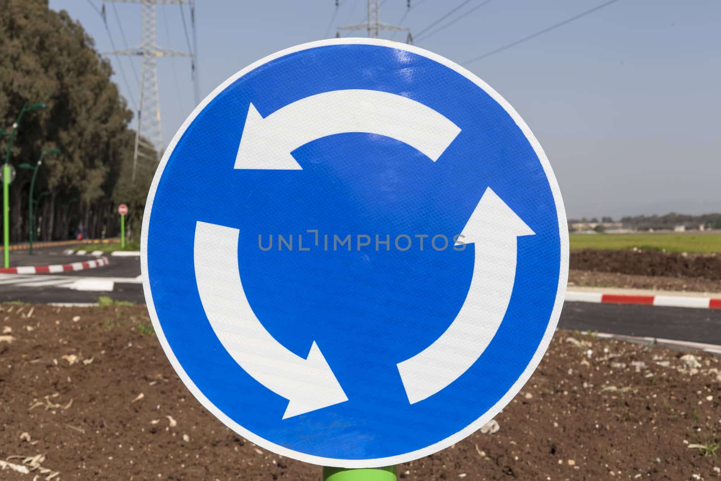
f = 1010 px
Find the distance between the white circular border of sign at (513, 387) and the camera. Tell me briefly. Roughly 1.43 m from the viewpoint.
Distance of the roundabout sign at (355, 252) from the lens? Tell me briefly. Roughly 1.43 m from the viewpoint.
Estimate the camera's range to point (378, 290). Answer in a sentence. The depth is 1.43 m.
